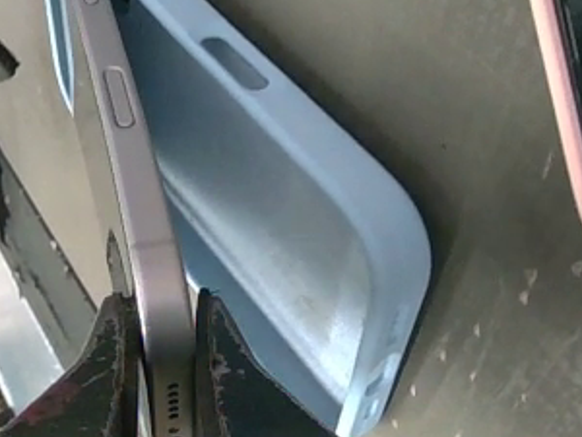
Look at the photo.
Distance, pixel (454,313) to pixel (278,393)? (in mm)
47
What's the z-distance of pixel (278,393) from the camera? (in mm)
97
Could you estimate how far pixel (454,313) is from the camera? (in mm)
134
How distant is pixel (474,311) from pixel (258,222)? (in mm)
58
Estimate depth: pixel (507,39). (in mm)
104
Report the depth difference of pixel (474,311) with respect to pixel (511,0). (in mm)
29
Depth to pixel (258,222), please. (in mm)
172
